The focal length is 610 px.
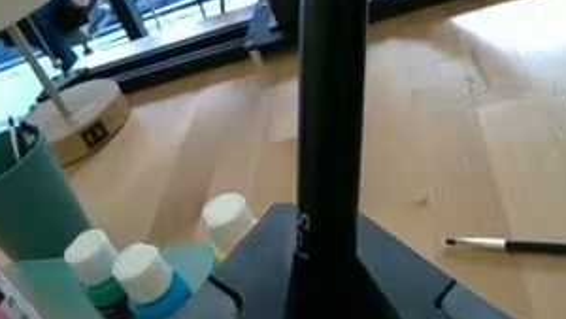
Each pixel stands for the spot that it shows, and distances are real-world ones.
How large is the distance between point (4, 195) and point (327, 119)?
0.41 meters

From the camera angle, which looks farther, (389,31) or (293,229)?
(389,31)

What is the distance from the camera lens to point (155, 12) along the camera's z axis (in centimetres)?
258.9

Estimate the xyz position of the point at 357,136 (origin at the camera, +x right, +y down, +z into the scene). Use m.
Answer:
(0.009, -0.003, 0.079)

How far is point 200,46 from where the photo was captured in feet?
2.60

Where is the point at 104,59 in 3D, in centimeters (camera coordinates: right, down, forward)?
(-25.5, -14.3, 85.2)

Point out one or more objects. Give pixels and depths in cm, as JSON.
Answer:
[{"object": "brush", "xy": [325, 63], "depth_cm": 7.4}]

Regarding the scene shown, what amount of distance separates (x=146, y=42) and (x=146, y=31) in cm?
170.0

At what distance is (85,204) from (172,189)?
10.0 centimetres

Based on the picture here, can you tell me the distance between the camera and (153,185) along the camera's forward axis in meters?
0.58

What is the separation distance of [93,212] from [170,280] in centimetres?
27.0

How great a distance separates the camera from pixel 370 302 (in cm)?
7.5

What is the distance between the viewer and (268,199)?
504mm

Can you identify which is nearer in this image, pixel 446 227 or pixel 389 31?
pixel 446 227

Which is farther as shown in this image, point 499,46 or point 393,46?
point 393,46

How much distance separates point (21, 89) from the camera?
363.6 centimetres

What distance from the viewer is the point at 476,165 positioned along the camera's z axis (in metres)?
0.45

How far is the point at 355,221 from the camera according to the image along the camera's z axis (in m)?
0.08
